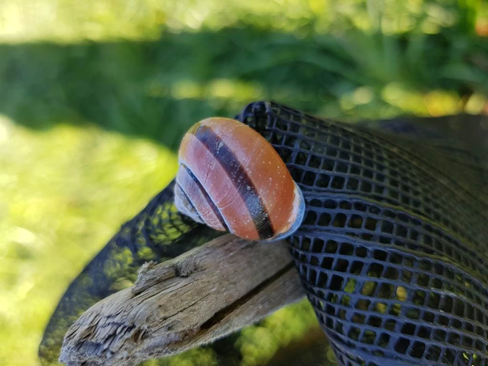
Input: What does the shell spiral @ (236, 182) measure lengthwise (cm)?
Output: roughly 2.1 cm
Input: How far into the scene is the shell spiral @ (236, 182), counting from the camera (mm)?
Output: roughly 78 mm
